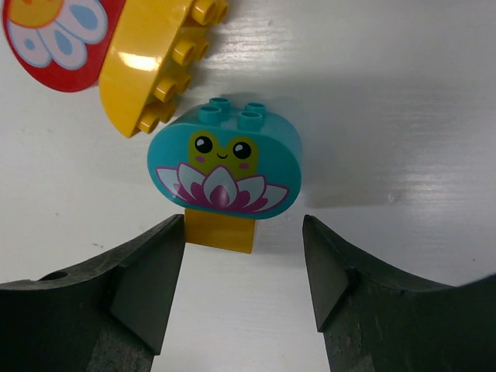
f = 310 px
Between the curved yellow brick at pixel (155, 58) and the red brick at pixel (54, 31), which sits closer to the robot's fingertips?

curved yellow brick

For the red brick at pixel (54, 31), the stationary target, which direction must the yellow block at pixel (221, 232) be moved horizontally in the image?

left

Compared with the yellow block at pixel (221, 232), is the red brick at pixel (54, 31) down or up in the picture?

up

